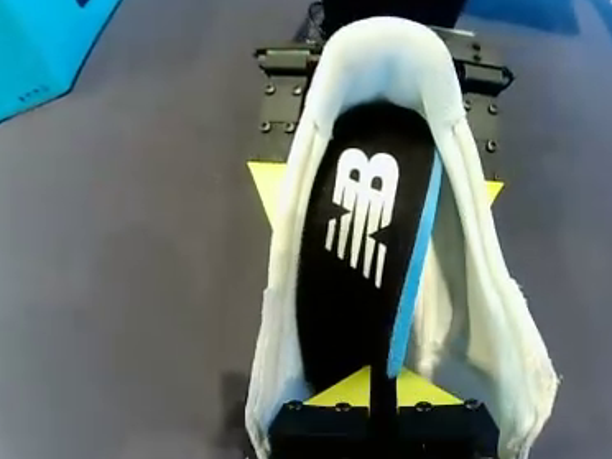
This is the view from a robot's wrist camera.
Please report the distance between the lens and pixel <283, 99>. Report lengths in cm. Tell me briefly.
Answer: Pixel <283, 99> is at a depth of 16.2 cm.
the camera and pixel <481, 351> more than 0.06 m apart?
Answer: yes
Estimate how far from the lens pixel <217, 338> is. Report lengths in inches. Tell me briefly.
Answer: The estimated depth of pixel <217, 338> from the camera is 7.2 in.
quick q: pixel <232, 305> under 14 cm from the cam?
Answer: no
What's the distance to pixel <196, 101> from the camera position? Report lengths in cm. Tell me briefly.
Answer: Pixel <196, 101> sits 23.5 cm from the camera.
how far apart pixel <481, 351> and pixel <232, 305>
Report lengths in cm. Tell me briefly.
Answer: Measured in 3D, the distance from pixel <481, 351> to pixel <232, 305> is 13.3 cm.
